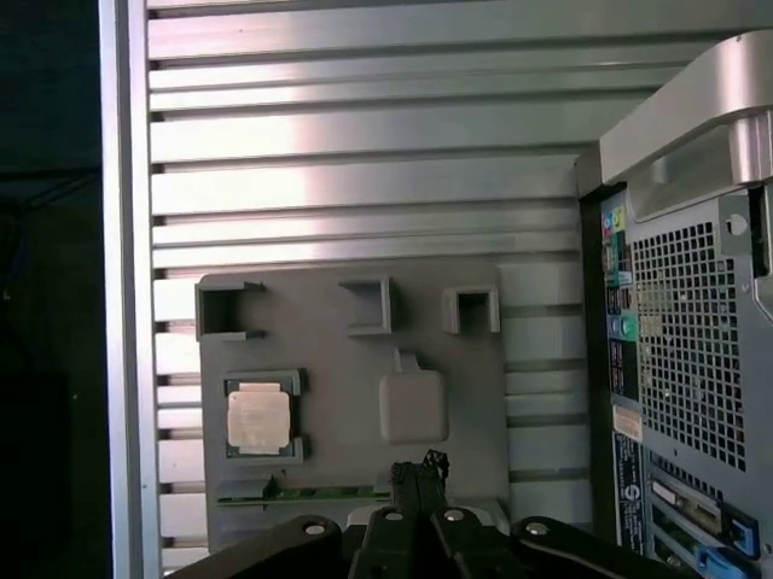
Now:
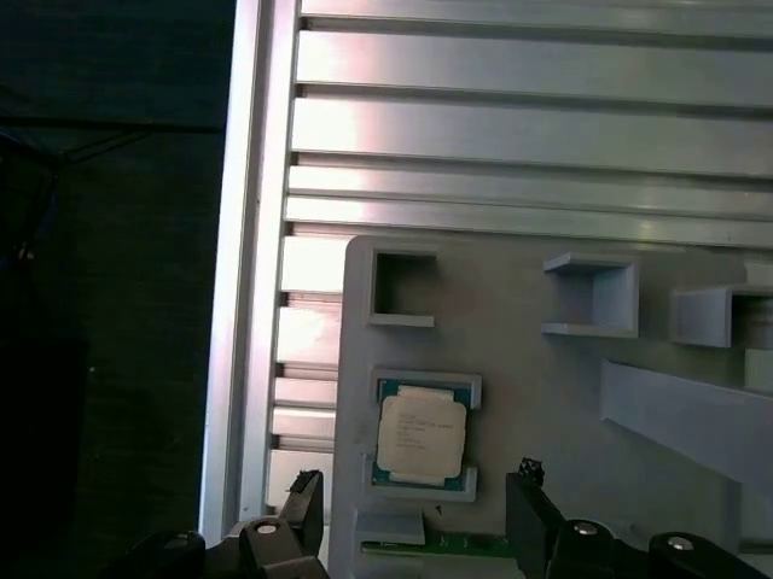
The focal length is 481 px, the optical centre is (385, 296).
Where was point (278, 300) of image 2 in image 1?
[154, 330]
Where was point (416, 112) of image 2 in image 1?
[242, 177]
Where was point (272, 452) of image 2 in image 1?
[160, 443]
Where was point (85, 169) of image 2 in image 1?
[49, 212]
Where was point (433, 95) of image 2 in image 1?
[255, 162]
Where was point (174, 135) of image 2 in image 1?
hidden
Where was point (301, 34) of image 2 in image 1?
[152, 125]
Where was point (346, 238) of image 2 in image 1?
[199, 276]
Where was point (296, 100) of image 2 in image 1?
[153, 177]
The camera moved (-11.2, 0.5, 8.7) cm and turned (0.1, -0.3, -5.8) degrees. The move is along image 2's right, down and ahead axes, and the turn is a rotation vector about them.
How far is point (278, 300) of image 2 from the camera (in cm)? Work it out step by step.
In image 1: (154, 330)
Lens distortion: small
Without the rotation = (154, 330) rotated by (-0.1, 0.3, 5.8) degrees = (155, 307)
Disparity in x = 155 − 278 = -123 px
Pixels from centre = 155 − 385 = -230 px
Depth = (focal length × move right − pixels from centre × move ahead) / disparity = (481 × (-11.2) − (-230) × 8.7) / (-123) = (-5387.2 − (-2001)) / (-123) = -3386.2 / (-123) = 27.5 cm
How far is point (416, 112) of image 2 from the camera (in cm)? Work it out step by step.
In image 1: (242, 177)
Lens distortion: small
Without the rotation = (242, 177) rotated by (-0.1, 0.3, 5.8) degrees = (257, 164)
Disparity in x = 257 − 416 = -159 px
Pixels from centre = 257 − 385 = -128 px
Depth = (focal length × move right − pixels from centre × move ahead) / disparity = (481 × (-11.2) − (-128) × 8.7) / (-159) = (-5387.2 − (-1113.6)) / (-159) = -4273.6 / (-159) = 26.9 cm
